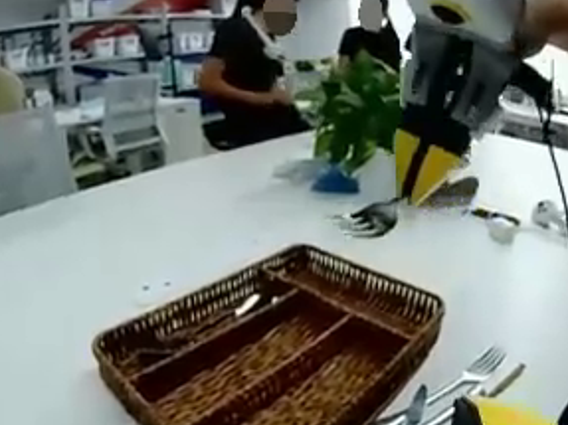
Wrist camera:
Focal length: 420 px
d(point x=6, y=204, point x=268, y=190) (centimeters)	71.2
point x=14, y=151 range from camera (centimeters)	97.4
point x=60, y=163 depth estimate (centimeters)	107.1
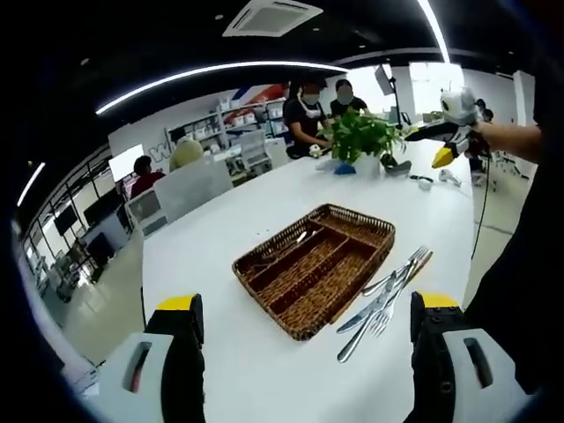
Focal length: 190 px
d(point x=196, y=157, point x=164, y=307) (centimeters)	237.6
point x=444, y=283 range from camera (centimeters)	29.2
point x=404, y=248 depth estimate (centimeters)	41.6
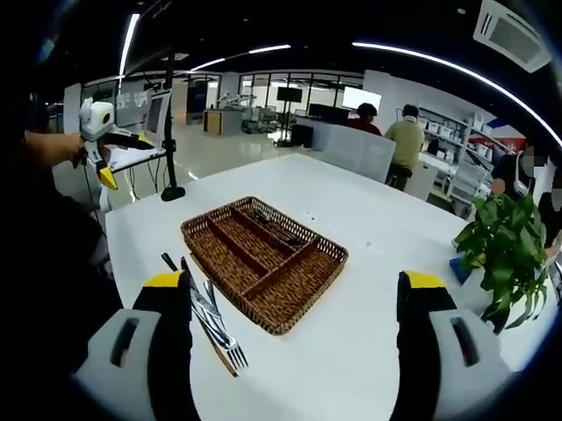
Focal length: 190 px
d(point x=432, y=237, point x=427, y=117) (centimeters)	509.5
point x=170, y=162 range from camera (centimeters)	78.7
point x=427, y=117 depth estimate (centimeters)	377.4
